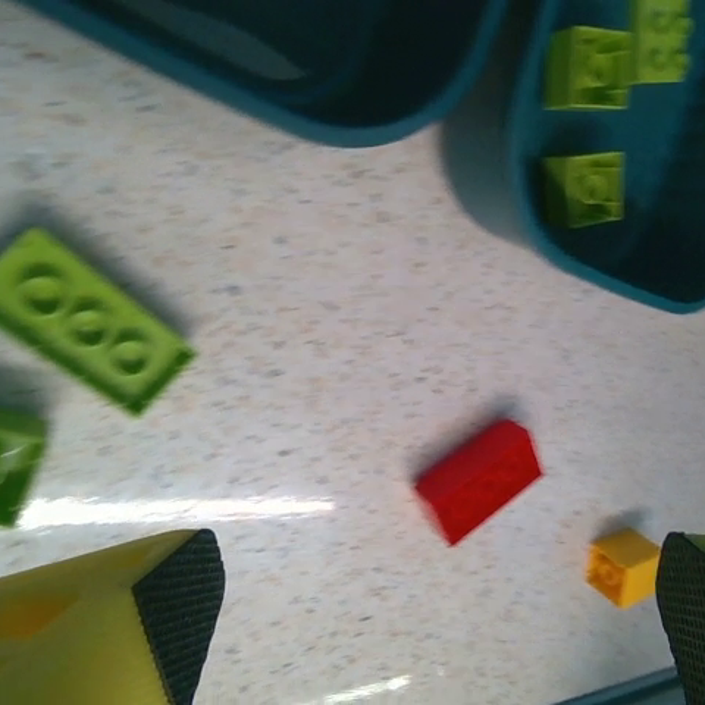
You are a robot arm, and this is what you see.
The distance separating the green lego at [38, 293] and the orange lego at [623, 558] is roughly 14 inches.
